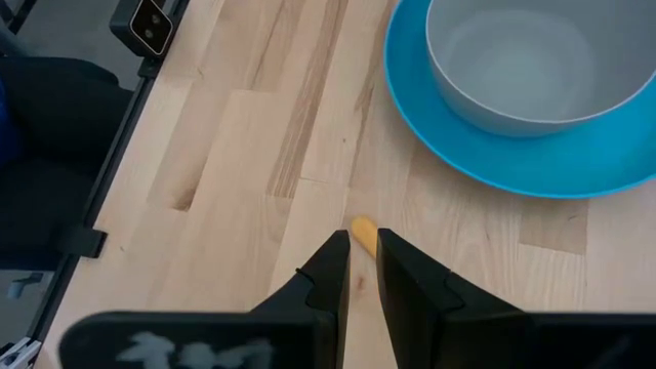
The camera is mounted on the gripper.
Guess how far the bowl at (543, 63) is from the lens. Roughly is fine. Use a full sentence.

From the viewpoint of this photo, the bowl at (543, 63) is 29 cm away.

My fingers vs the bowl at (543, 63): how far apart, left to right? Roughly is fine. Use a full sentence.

The left/right gap between the gripper fingers and the bowl at (543, 63) measures 18 cm to the right.

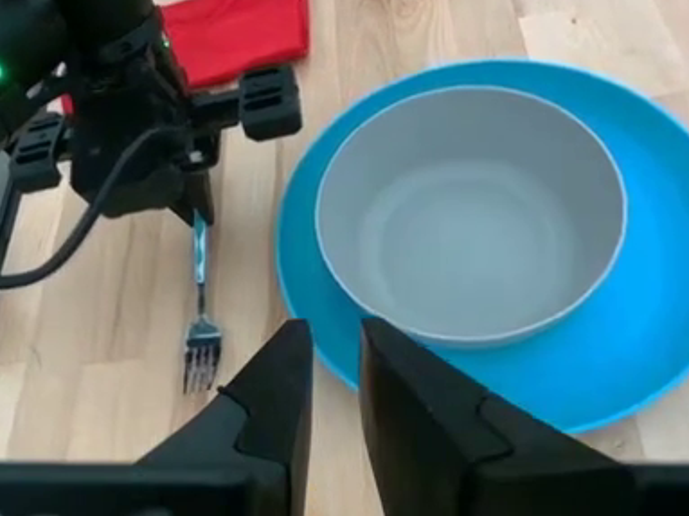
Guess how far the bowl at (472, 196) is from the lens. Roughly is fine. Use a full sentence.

From the viewpoint of this photo, the bowl is 37 cm away.

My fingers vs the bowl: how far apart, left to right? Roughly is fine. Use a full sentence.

The left/right gap between the gripper fingers and the bowl measures 11 cm to the right.

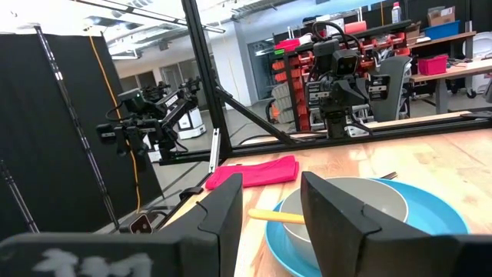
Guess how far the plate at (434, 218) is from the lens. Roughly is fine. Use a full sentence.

From the viewpoint of this photo, the plate at (434, 218) is 33 cm away.

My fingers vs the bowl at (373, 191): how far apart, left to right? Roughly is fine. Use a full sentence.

The left/right gap between the gripper fingers and the bowl measures 18 cm to the right.

